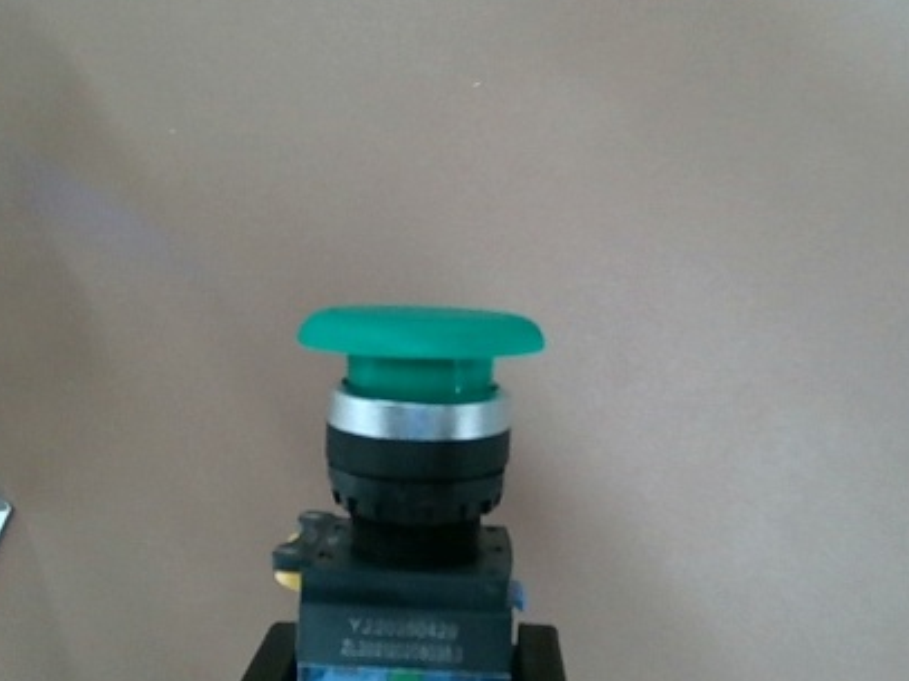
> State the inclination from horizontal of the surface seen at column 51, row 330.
0°
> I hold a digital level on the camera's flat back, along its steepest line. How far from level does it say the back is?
11°
